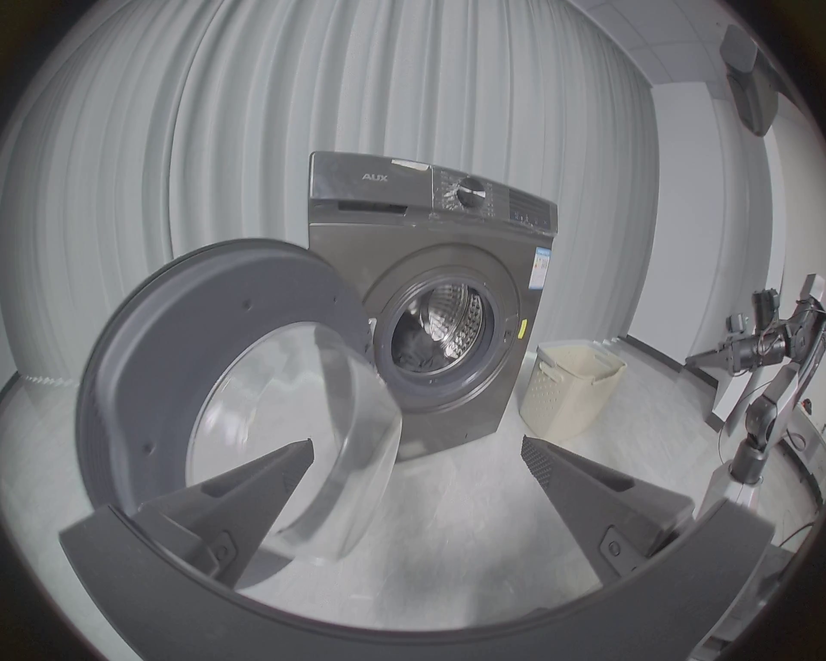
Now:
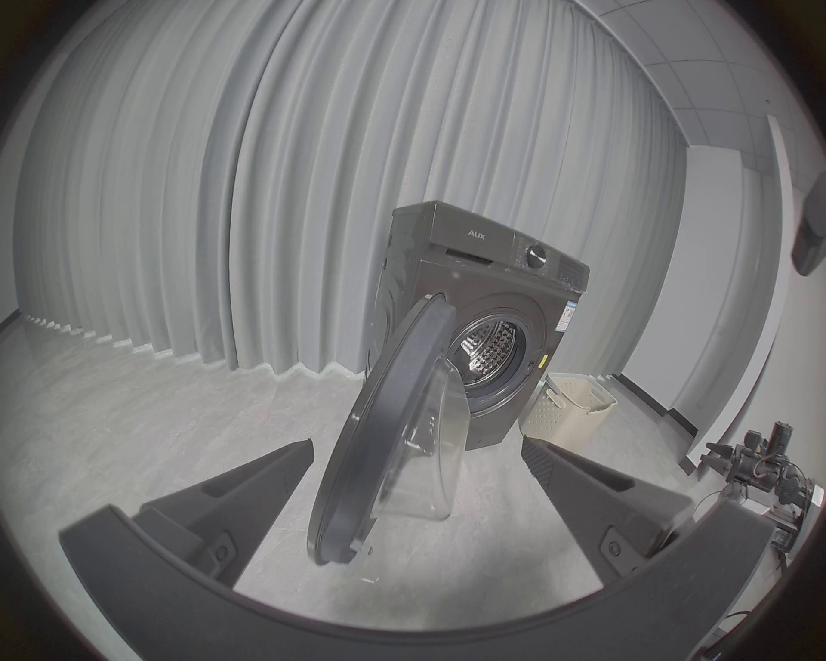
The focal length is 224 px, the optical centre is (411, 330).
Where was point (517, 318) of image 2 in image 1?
[470, 277]
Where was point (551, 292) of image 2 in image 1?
[508, 237]
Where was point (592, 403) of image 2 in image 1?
[598, 371]
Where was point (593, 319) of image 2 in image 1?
[585, 277]
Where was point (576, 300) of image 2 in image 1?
[548, 245]
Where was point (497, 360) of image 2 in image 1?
[471, 337]
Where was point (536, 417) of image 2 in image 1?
[534, 397]
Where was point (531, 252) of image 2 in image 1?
[462, 188]
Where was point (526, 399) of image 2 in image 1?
[514, 377]
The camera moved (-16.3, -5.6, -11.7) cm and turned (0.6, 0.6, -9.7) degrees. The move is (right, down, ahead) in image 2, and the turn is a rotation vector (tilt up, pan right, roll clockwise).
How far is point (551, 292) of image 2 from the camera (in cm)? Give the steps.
In image 1: (508, 237)
Lens distortion: too large to triangulate
Depth by eye ~ 59.1 cm
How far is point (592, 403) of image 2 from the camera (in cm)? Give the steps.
In image 1: (598, 371)
Lens distortion: too large to triangulate
Depth by eye ~ 96.5 cm
